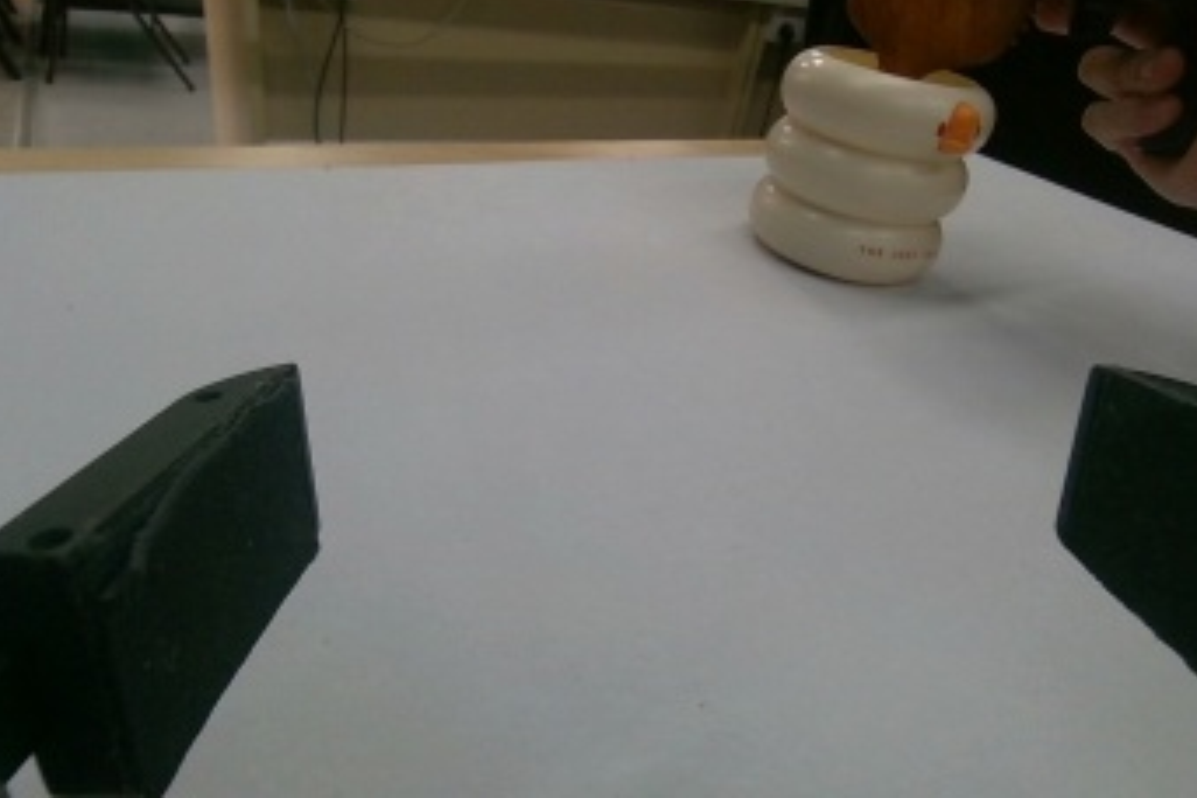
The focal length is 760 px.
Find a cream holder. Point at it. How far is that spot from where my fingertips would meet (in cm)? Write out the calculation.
Where the fingertips would meet: pixel (673, 392), depth ~ 11.2 cm
Cream holder: pixel (876, 134), depth ~ 34.8 cm
Ahead = object depth - fingertip depth = 34.8 - 11.2 = 23.6 cm
Right of the fingertips ~ 11.4 cm
Down from the fingertips ~ -11.4 cm
Distance = sqrt(ahead**2 + right**2 + down**2) = sqrt(23.6**2 + 11.4**2 + (-11.4)**2) = 28.6 cm
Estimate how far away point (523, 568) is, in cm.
19.2
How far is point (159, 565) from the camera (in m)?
0.06
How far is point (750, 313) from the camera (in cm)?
34.2
